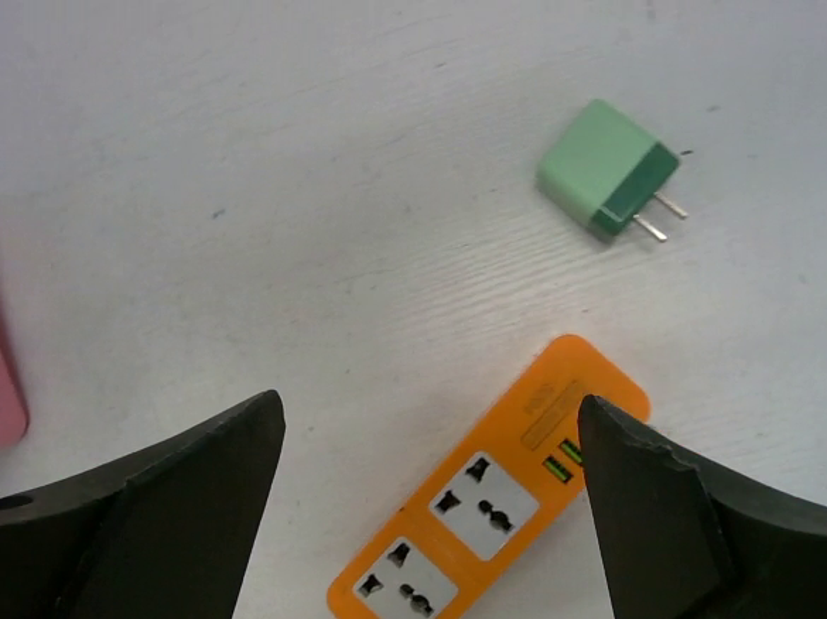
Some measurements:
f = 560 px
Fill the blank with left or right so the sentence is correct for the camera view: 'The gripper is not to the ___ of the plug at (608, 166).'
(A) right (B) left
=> A
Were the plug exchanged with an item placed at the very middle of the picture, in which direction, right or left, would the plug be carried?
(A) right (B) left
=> B
